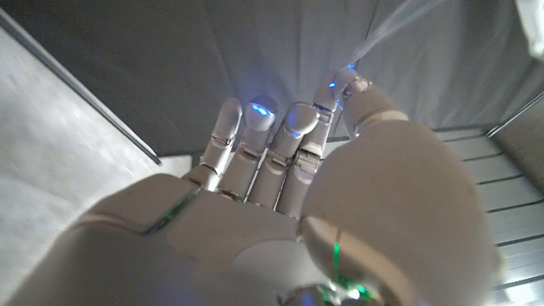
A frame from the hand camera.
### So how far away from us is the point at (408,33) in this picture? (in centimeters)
approximately 48.3cm

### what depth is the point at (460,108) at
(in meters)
approximately 0.739m

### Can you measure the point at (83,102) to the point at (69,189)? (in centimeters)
approximately 26.4cm

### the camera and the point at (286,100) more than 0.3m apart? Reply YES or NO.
YES

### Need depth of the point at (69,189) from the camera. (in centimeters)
approximately 54.9cm

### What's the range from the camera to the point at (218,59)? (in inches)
approximately 19.0in

